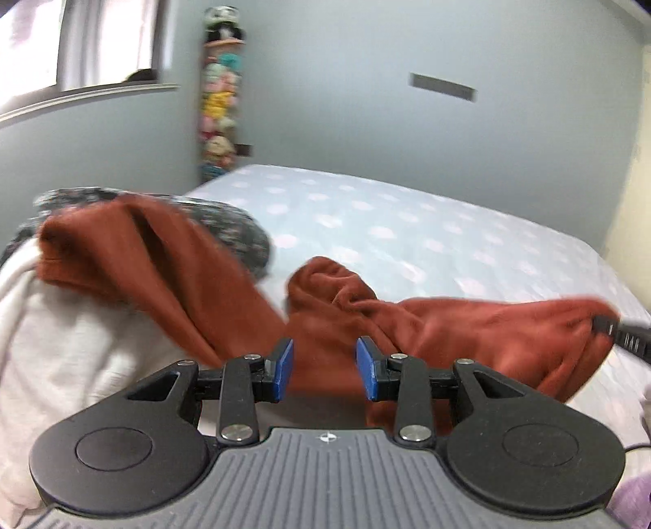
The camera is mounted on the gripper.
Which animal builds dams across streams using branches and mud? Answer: Beavers build dams out of branches and mud.
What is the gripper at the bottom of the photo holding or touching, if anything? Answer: It seems to be touching the rust-coloured cloth.
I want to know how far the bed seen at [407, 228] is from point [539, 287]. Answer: 0.42 m
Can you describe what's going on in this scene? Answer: A gripper with dark, blue-edged jaws is in front of a bed with a pale, patterned cover. A rust-coloured cloth is stretched out ahead of it, with a white fabric and a dark patterned item on the left. Behind the bed are plain walls, a window and a tall column of colourful plush toys in the corner.
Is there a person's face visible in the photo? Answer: No, there isn't.
